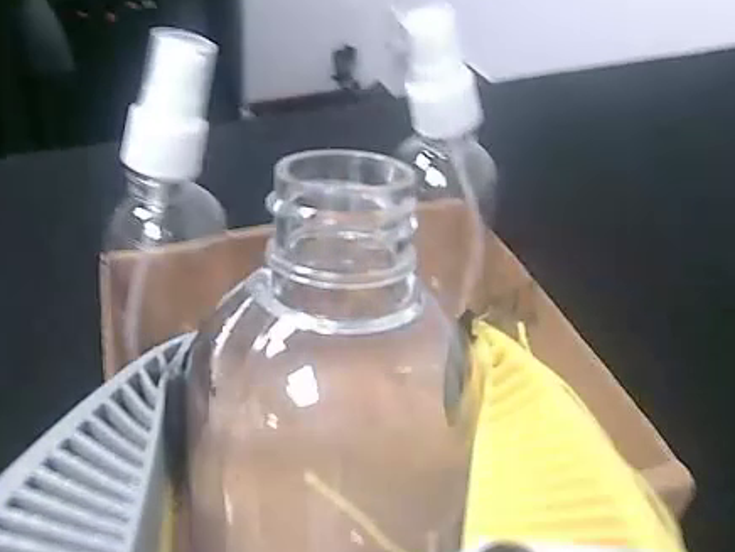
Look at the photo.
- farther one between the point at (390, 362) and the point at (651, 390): The point at (651, 390).
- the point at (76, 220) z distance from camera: 15.3 inches.
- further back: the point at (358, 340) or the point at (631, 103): The point at (631, 103).
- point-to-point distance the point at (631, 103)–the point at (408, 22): 13.4 inches.
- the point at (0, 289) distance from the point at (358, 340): 11.6 inches.
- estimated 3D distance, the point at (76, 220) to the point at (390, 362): 12.9 inches.
